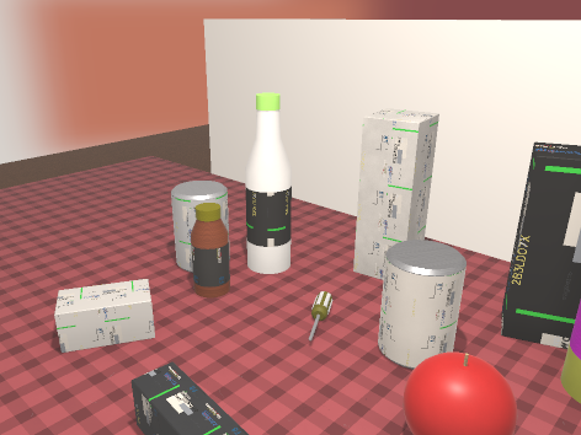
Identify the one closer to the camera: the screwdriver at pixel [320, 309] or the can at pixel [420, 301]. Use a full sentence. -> Comparing how far the screwdriver at pixel [320, 309] and the can at pixel [420, 301] are from the camera, the nearer is the can.
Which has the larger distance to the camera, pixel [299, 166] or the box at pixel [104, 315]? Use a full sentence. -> Seen from the camera, of pixel [299, 166] and the box at pixel [104, 315] the further one is pixel [299, 166].
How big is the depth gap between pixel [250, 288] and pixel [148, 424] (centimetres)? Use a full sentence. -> Along the optical axis, pixel [250, 288] lies beyond pixel [148, 424] by 24.9cm.
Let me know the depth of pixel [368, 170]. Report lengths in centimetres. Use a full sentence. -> The distance from the camera to pixel [368, 170] is 64.4cm.
